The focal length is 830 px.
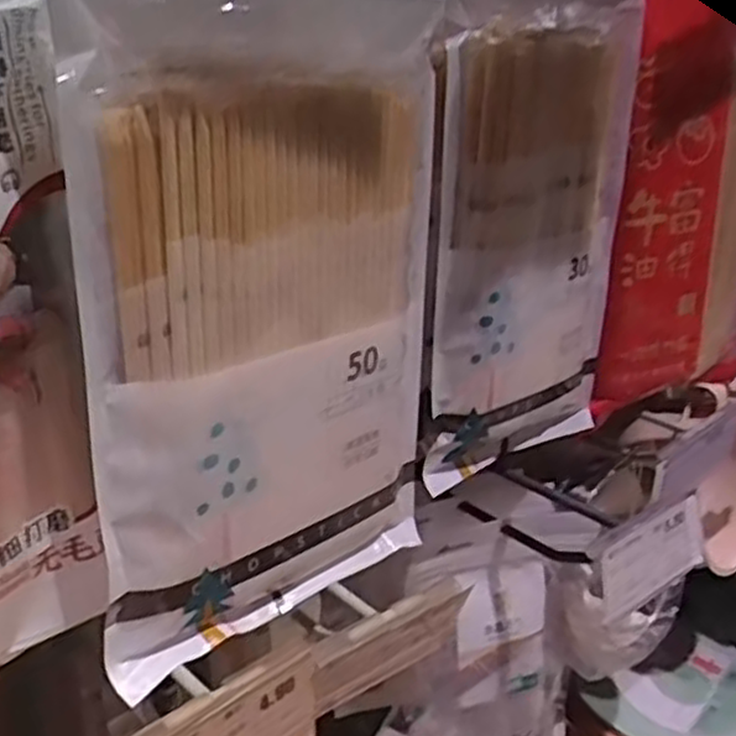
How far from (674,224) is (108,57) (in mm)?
352

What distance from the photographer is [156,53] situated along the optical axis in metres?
0.260

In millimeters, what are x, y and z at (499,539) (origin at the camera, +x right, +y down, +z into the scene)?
(80, 105, 510)

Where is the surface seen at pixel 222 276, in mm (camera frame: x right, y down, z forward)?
(-51, -32, 290)

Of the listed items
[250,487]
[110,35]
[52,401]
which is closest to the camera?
[110,35]

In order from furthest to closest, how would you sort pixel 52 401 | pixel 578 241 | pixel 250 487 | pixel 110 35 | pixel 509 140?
1. pixel 578 241
2. pixel 509 140
3. pixel 250 487
4. pixel 52 401
5. pixel 110 35

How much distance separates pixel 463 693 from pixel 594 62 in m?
0.369

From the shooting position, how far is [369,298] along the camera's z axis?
0.348 m

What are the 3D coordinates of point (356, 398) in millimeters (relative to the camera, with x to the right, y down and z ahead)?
(-5, 13, 362)

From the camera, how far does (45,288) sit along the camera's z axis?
286mm

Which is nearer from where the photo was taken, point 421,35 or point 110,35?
point 110,35

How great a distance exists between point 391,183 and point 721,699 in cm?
86.5

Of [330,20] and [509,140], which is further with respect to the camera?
[509,140]

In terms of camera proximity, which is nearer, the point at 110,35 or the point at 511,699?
the point at 110,35

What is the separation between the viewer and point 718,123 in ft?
1.562

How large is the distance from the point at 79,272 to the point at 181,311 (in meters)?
0.037

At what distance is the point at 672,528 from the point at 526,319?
0.139 m

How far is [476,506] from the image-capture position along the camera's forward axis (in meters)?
0.525

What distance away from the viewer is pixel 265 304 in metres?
0.307

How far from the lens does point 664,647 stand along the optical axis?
103.2cm

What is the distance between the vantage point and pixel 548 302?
1.436 ft

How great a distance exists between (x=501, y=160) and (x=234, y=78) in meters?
0.151

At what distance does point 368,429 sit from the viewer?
375 mm
